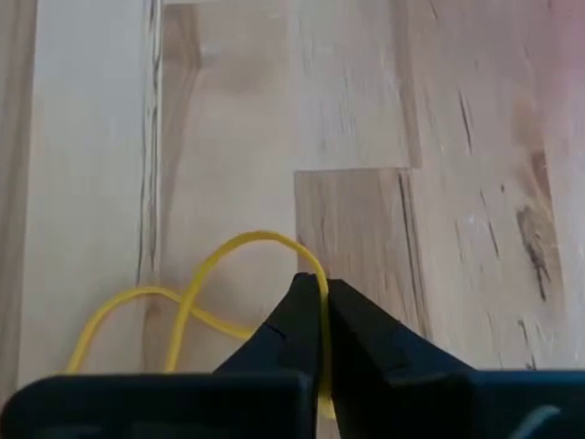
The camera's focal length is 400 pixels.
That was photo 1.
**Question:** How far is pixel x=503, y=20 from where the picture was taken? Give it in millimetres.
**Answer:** Roughly 146 millimeters

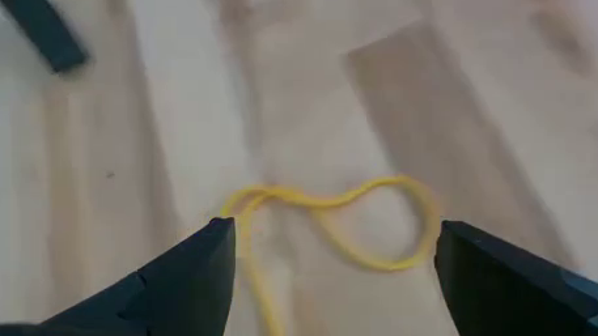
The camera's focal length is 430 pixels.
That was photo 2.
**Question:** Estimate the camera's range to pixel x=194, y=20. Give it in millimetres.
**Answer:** Roughly 204 millimeters

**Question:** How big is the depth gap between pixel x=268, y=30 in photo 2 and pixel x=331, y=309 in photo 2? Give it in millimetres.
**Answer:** Roughly 38 millimeters

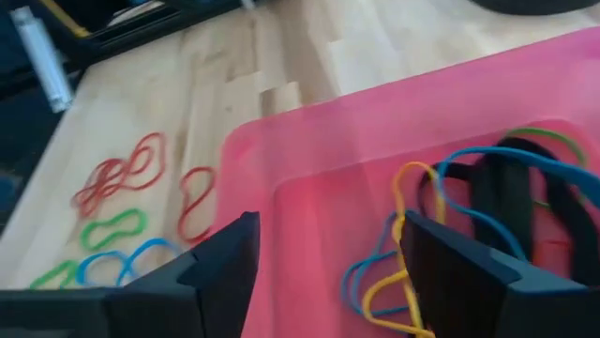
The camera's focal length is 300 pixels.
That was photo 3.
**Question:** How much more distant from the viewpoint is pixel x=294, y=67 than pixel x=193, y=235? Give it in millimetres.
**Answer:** Roughly 93 millimeters

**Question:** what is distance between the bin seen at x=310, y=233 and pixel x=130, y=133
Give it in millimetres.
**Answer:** Roughly 284 millimeters

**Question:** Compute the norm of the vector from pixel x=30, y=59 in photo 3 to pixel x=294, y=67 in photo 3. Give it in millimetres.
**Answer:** Roughly 449 millimeters

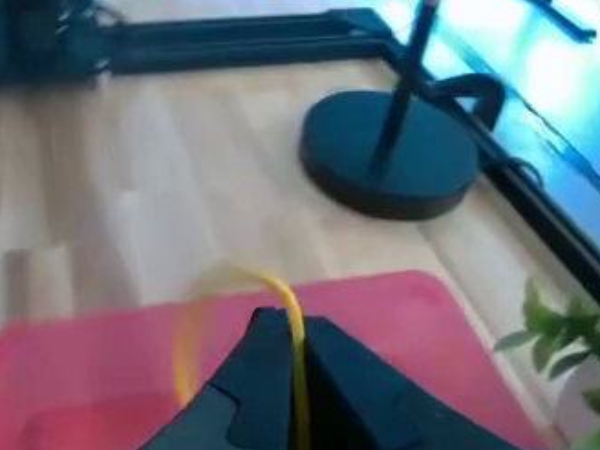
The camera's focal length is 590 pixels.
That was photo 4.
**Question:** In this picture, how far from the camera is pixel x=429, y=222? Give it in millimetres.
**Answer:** Roughly 501 millimeters

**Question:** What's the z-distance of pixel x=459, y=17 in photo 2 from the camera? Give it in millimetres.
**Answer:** Roughly 174 millimeters

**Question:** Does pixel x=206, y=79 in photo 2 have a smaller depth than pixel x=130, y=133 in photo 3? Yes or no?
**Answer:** Yes

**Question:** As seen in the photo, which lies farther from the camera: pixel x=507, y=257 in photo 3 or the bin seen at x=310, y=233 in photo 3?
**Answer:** The bin seen at x=310, y=233 in photo 3

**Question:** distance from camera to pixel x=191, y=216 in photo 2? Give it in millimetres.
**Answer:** Roughly 177 millimeters

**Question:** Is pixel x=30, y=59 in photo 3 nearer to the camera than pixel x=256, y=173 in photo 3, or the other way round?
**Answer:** Pixel x=256, y=173 in photo 3

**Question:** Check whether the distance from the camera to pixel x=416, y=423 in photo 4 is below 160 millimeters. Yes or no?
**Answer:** Yes

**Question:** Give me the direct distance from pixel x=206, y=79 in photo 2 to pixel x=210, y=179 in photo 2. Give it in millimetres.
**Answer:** Roughly 48 millimeters

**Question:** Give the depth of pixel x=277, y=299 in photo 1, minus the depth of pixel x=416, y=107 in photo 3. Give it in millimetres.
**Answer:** -91 millimeters

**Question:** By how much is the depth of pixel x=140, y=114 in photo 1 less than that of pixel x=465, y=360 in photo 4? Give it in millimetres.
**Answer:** 224 millimeters

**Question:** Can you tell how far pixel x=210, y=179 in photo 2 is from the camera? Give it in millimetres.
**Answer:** Roughly 180 millimeters

